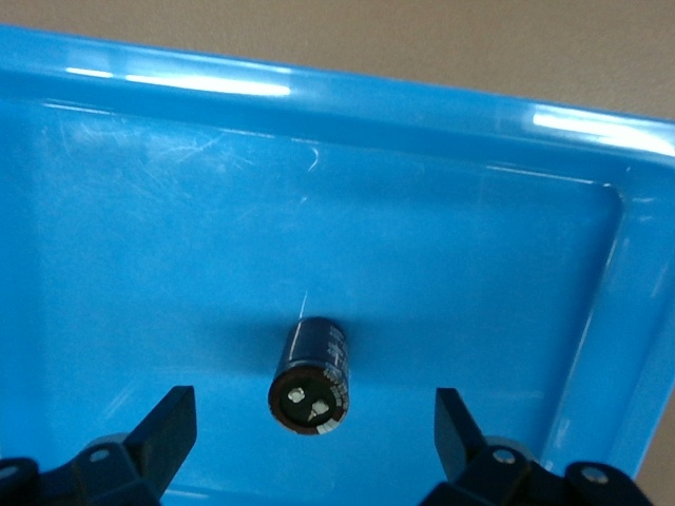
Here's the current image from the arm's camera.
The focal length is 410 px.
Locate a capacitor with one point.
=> (308, 373)
